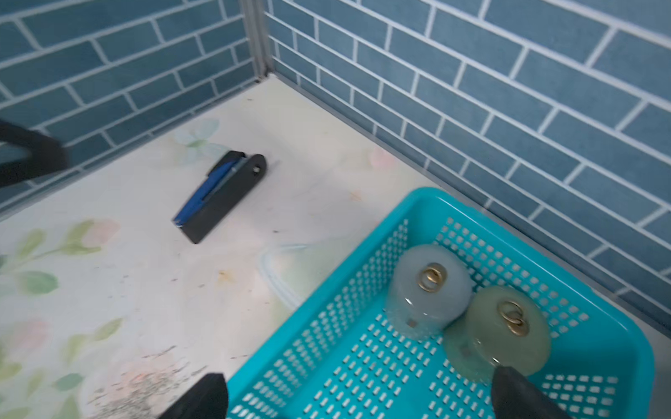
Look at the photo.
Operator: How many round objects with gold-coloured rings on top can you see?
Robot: Two
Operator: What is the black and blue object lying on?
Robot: The floral-patterned table
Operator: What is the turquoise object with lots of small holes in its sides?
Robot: A plastic basket
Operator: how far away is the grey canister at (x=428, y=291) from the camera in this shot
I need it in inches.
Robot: 11.0 in
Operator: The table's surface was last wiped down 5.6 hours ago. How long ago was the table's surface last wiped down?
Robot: 5.6 hours ago
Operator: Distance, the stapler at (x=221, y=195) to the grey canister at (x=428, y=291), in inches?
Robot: 12.3 in
